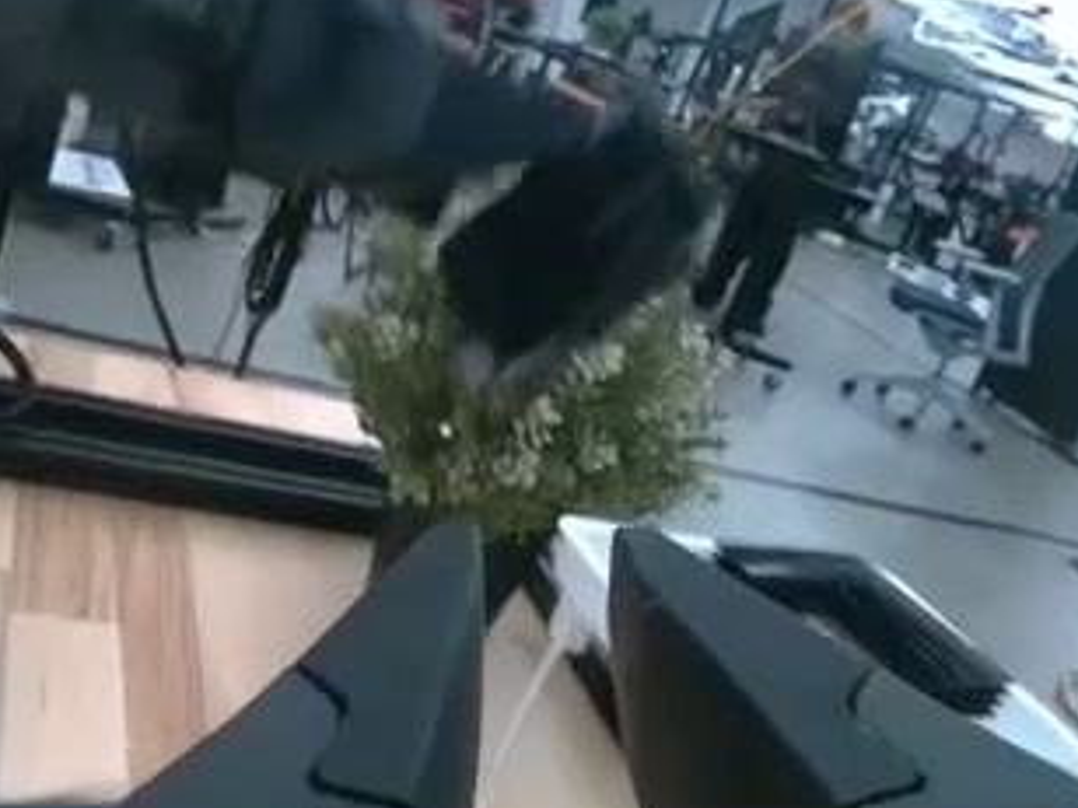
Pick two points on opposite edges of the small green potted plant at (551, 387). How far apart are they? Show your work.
Physical size ≈ 14.5 cm
Endpoints: (371, 433), (707, 348)
Apparent size = √((707 - 371)² + (433 - 348)²) = 347 px
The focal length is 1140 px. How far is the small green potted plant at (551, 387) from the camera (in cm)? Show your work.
Distance from the camera = focal length · physical size / apparent size = 1140 · 14.5 / 347 = 47.6 cm
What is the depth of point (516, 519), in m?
0.442
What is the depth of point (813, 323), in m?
4.988
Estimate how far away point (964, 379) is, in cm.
486.0
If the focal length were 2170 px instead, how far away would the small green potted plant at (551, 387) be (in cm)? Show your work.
Distance from the camera = focal length · physical size / apparent size = 2170 · 14.5 / 347 = 90.7 cm
